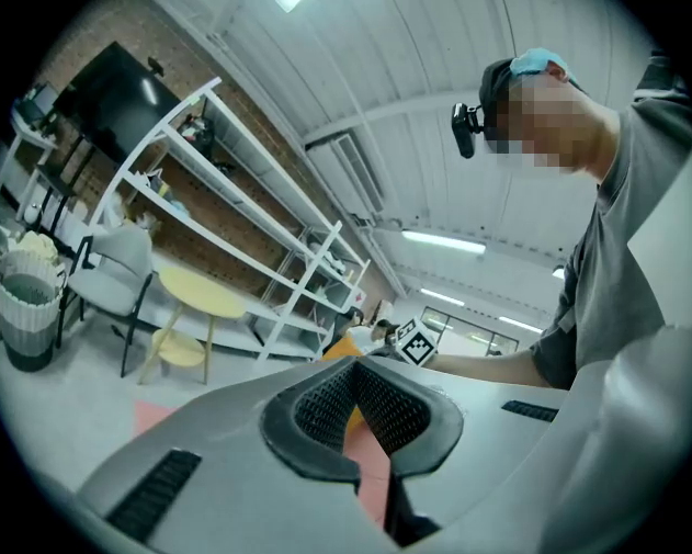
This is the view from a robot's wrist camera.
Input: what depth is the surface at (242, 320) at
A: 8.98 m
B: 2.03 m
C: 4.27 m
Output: B
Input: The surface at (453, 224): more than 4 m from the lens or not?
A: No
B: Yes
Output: A
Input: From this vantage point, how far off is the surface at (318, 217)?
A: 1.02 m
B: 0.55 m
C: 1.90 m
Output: C
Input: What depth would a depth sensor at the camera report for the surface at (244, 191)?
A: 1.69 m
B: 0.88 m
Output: A
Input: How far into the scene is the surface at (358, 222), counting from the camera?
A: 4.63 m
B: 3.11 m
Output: B
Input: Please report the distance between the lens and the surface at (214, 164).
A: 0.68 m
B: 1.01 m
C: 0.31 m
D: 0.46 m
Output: B
